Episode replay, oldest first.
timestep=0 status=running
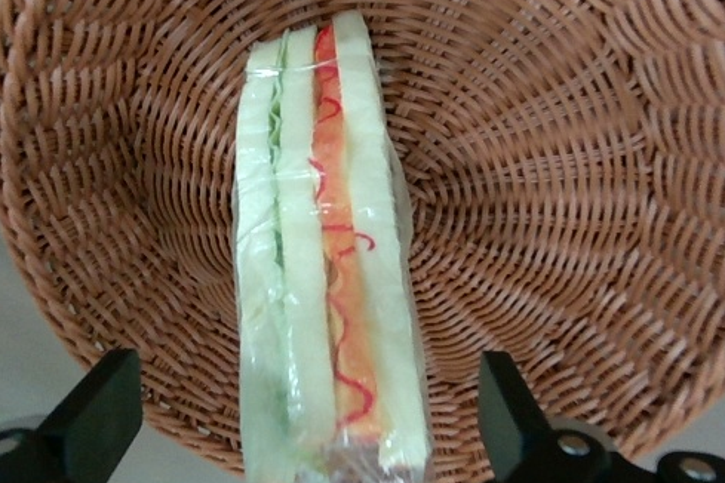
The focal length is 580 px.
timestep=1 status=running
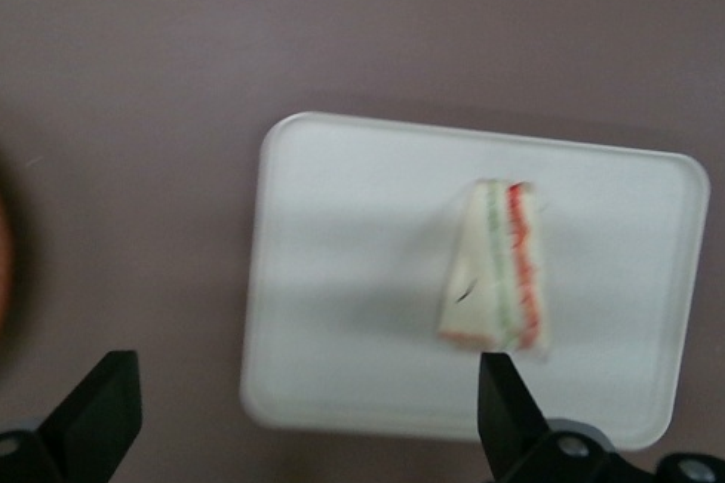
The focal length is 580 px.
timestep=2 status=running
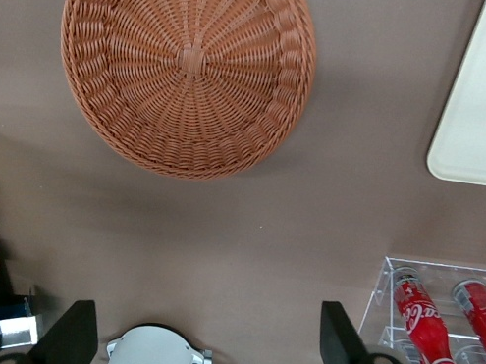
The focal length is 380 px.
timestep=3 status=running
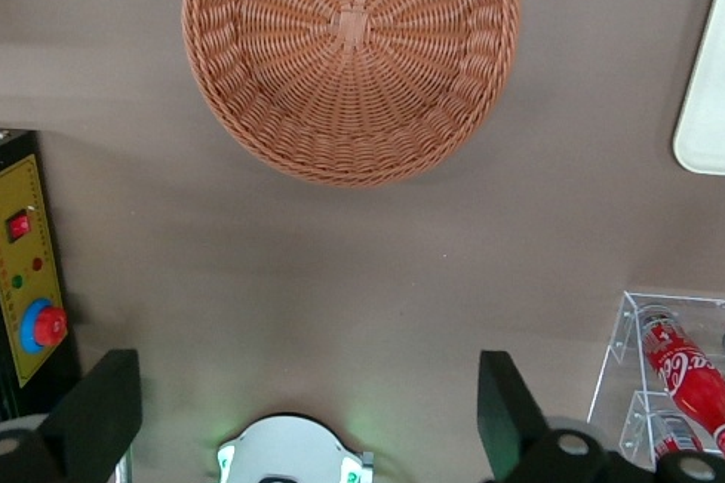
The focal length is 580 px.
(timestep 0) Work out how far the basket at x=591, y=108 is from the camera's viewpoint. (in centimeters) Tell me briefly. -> Close to 21.9 cm.
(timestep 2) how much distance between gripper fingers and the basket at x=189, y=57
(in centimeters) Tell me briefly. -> Looks like 38.1 cm.
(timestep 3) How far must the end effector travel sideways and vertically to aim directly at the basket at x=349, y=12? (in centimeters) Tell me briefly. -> Just 0.7 cm right and 14.0 cm up.
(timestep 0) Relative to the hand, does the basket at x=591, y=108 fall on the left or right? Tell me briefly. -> The answer is right.
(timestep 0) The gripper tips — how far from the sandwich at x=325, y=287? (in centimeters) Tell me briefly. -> The fingertips are 2.1 cm from the sandwich at x=325, y=287.
